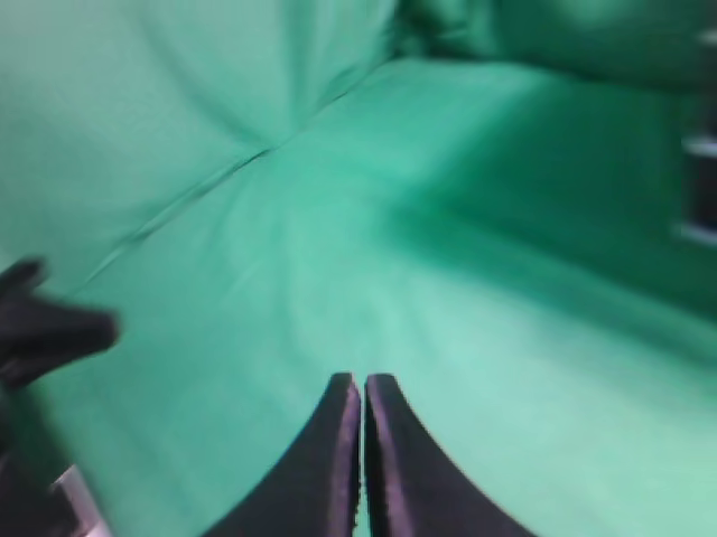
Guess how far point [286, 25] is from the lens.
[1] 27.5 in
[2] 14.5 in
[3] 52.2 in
[1]
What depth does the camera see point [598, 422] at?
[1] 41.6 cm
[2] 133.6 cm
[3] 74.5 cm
[1]
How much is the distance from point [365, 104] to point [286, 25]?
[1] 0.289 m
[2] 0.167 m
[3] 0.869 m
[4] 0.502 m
[2]
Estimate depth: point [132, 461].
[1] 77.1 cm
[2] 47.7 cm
[2]
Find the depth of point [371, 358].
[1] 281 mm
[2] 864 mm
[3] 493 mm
[3]
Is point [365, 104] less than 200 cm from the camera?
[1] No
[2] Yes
[2]
